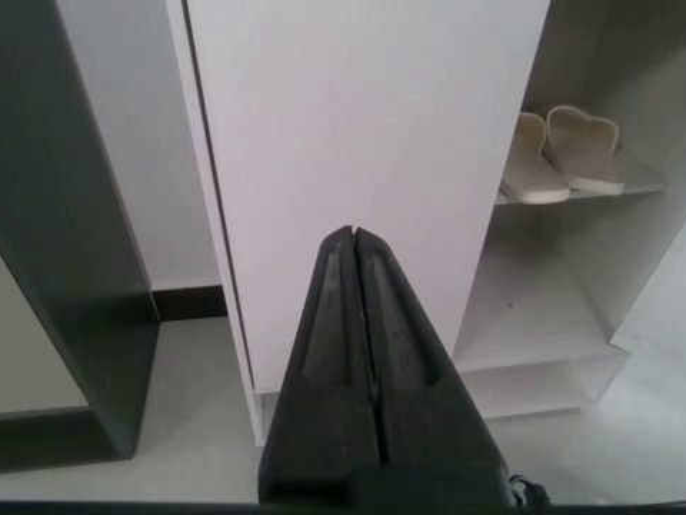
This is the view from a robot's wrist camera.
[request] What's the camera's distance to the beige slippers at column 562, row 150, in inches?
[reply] 21.9in
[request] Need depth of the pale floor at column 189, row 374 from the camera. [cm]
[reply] 73.4cm
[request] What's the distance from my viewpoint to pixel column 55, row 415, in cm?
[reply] 53.3cm
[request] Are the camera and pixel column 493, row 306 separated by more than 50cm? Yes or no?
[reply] Yes
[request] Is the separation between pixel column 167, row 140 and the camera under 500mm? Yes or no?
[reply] No
